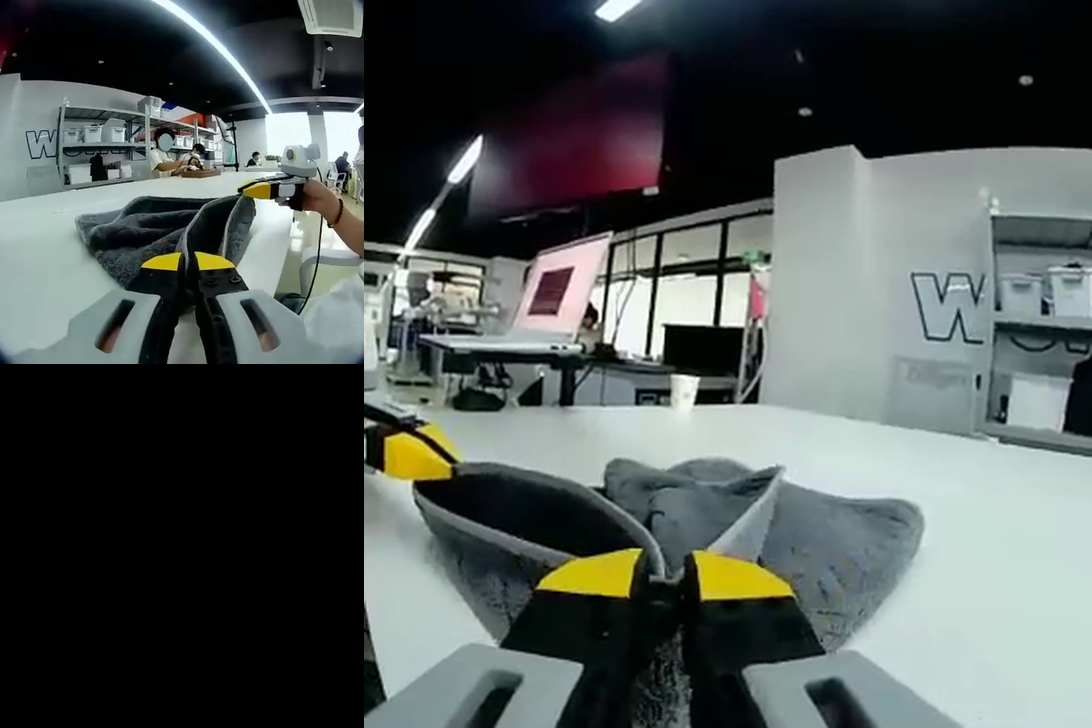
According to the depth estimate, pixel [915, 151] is two hundred sixty-five centimetres from the camera.
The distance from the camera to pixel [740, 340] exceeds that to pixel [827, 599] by three hundred eleven centimetres.
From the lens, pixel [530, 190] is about seventy-nine centimetres away.
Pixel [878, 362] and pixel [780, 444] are two hundred fifteen centimetres apart.
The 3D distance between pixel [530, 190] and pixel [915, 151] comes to two hundred ninety-five centimetres.
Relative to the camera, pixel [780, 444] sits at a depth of seventy-three centimetres.
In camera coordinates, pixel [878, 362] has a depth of two hundred sixty-six centimetres.
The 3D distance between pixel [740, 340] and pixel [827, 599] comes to three hundred twelve centimetres.
